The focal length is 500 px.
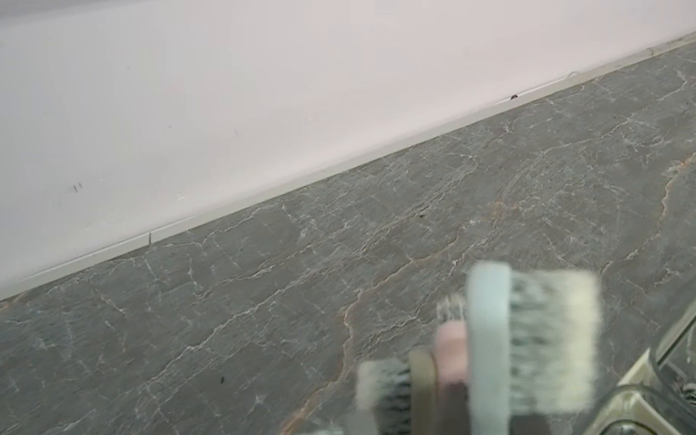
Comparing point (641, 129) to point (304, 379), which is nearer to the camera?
point (304, 379)

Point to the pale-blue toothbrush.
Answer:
[488, 368]

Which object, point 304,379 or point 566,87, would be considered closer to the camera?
point 304,379

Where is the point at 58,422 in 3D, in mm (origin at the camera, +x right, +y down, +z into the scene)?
(-149, 99, 341)

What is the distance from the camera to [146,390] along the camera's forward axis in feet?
1.12

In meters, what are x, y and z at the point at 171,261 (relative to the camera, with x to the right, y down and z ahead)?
(-0.119, 0.026, 0.412)

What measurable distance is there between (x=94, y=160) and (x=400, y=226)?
227 millimetres

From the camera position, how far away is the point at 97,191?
1.425ft

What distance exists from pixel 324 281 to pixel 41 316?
0.18 meters

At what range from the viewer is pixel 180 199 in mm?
458

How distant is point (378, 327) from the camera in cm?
33.6

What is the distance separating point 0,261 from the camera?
0.44 metres

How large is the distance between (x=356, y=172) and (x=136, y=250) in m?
0.17

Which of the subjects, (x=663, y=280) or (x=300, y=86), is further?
(x=300, y=86)

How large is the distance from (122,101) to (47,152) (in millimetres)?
56

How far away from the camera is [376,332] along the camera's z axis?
33.4 centimetres

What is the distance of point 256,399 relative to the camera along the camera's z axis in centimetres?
32.2

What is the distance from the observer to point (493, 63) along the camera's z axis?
48.7cm
